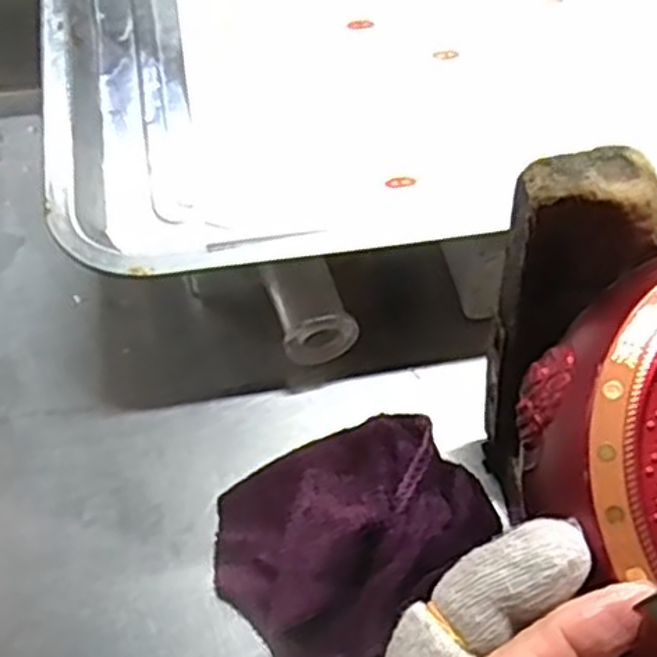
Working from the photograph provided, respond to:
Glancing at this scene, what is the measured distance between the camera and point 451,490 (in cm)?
32.5

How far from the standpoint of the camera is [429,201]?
1.189ft

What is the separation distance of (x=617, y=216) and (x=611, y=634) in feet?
0.42

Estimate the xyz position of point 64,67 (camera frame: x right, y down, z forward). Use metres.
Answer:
(-0.114, -0.113, 0.394)

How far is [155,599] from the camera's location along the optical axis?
0.33 m

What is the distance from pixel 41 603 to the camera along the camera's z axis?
0.33 metres

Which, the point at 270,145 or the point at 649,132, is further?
the point at 649,132

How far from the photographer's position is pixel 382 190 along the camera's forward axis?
0.37 metres

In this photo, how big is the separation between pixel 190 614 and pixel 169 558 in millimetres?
24

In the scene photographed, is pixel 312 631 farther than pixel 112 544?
No

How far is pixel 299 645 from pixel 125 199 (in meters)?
0.19

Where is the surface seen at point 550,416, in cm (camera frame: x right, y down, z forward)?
(6.1, 2.4, 24.5)

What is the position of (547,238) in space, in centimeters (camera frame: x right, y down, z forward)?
(6.7, -2.7, 27.4)

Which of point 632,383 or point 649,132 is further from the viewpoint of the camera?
point 649,132

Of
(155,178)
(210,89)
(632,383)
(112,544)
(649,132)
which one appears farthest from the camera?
(649,132)

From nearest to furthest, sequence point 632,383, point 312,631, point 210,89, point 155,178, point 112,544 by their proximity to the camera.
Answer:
1. point 632,383
2. point 312,631
3. point 112,544
4. point 155,178
5. point 210,89

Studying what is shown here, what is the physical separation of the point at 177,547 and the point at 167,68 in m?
0.22

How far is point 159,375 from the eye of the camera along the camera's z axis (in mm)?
389

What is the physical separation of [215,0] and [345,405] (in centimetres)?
21.7

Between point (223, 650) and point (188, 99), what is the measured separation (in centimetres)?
24.1

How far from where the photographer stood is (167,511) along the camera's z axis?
35.1 centimetres

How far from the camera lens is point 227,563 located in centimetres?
33.7

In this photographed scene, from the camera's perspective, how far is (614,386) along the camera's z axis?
232 millimetres
